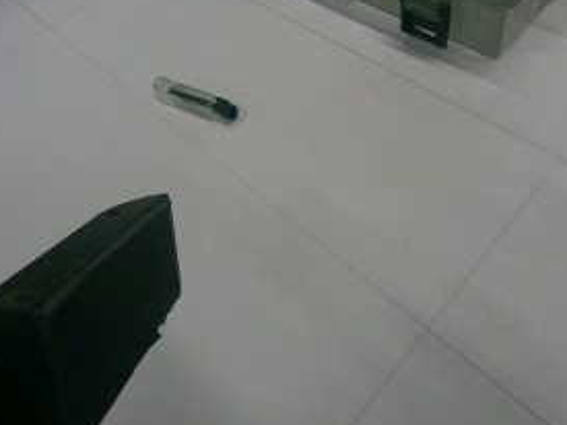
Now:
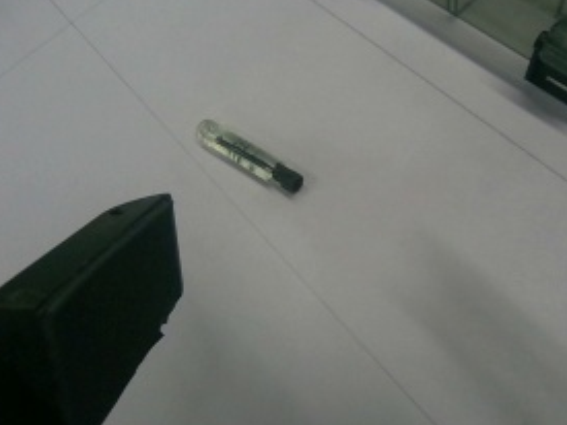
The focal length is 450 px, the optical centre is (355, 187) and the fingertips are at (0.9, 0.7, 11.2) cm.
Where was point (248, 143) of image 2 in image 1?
[193, 88]
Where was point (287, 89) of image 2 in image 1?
[226, 55]
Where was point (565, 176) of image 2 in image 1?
[433, 90]
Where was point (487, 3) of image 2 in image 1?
out of view
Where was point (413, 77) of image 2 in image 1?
[323, 40]
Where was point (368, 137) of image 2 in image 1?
[289, 80]
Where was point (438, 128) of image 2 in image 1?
[341, 70]
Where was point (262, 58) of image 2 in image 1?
[207, 37]
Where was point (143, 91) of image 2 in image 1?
[109, 67]
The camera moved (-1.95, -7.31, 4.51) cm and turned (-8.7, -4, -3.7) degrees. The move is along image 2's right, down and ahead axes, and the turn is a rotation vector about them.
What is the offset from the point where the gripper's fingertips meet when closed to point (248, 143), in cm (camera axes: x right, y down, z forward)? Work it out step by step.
In image 1: (193, 88)
Lens distortion: small
With the camera's turn undone = (193, 88) rotated by (8.7, 4, 3.7) degrees = (230, 7)
Parallax in y = 7 - 143 = -136 px
Pixels from centre = 7 - 187 = -180 px
Depth = (focal length * move down - pixels from centre * move ahead) / parallax = (450 * (-7.31) - (-180) * 4.51) / (-136) = (-3289.5 - (-811.8)) / (-136) = -2477.7 / (-136) = 18.2 cm
Right of the camera = (x - centre x) * depth / focal length = (248 - 355) * 18.2 / 450 = -4.3 cm
Down from the camera = (y - centre y) * depth / focal length = (143 - 187) * 18.2 / 450 = -1.8 cm
Offset = (right, down, depth) - fingertips = (-4.3, -1.8, 18.2) - (0.9, 0.7, 11.2) = (-5.2, -2.5, 7.0) cm
If I closed now, would that point be between the fingertips? no
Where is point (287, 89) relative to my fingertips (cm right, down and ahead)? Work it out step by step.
In image 1: (226, 55)
Lens distortion: small
With the camera's turn undone = (226, 55) rotated by (8.7, 4, 3.7) degrees = (264, -28)
Parallax in y = -28 - 89 = -117 px
Pixels from centre = -28 - 187 = -215 px
Depth = (focal length * move down - pixels from centre * move ahead) / parallax = (450 * (-7.31) - (-215) * 4.51) / (-117) = (-3289.5 - (-969.65)) / (-117) = -2319.85 / (-117) = 19.8 cm
Right of the camera = (x - centre x) * depth / focal length = (287 - 355) * 19.8 / 450 = -3.0 cm
Down from the camera = (y - centre y) * depth / focal length = (89 - 187) * 19.8 / 450 = -4.3 cm
Offset = (right, down, depth) - fingertips = (-3.0, -4.3, 19.8) - (0.9, 0.7, 11.2) = (-3.9, -5.0, 8.6) cm
If I closed now, would that point be between the fingertips? no
